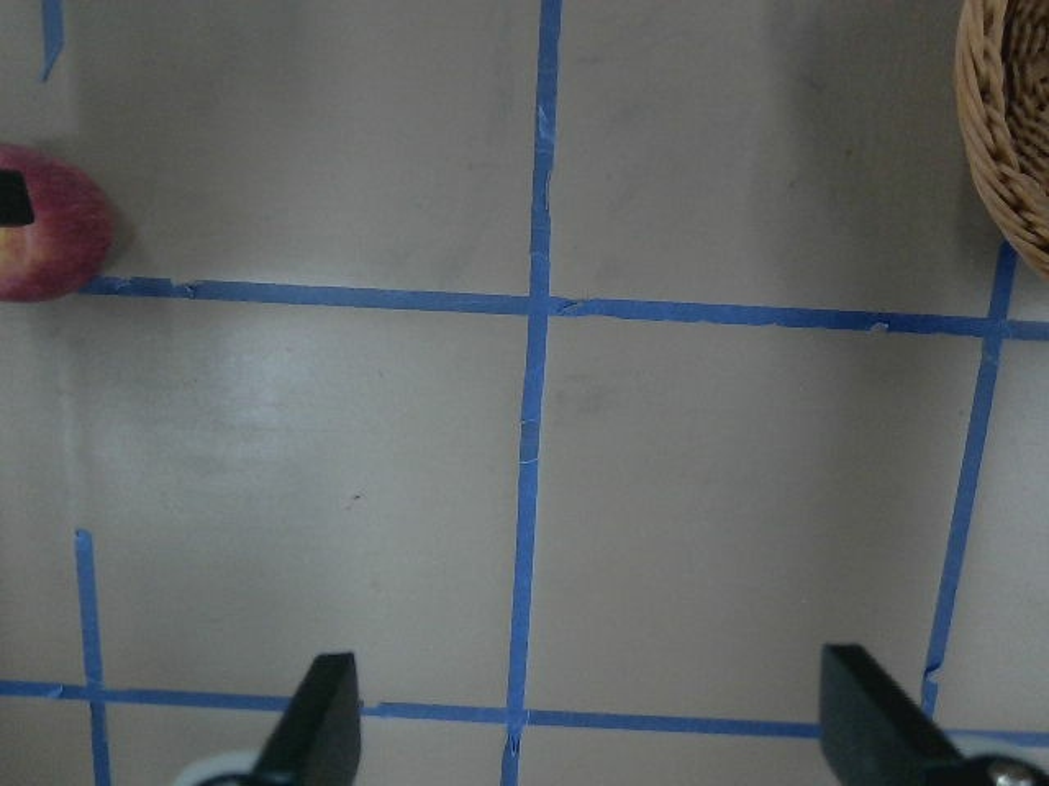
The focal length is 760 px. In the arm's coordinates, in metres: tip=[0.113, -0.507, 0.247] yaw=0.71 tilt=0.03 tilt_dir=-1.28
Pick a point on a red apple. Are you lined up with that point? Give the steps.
Red apple: pixel (53, 254)
Spot straight below the gripper: (557, 435)
Offset right in the image ≈ -0.226 m
Offset up in the image ≈ 0.099 m
Image right, in the arm's axes = (cos(yaw), sin(yaw)) = (cos(0.71), sin(0.71)) = (0.758, 0.652)
Image up, in the arm's axes = (-sin(yaw), cos(yaw)) = (-0.652, 0.758)
Move = offset right × image right + offset up × image up = -0.226 × (0.758, 0.652) + 0.099 × (-0.652, 0.758) = (-0.236, -0.072) m
Goal = tip + move = (0.113, -0.507) + (-0.236, -0.072) = (-0.123, -0.579) m
Distance to move = √((-0.236)² + (-0.072)²) = 0.247 m
Lined up (within 0.02 m)? 0.247 ≥ 0.02, so no
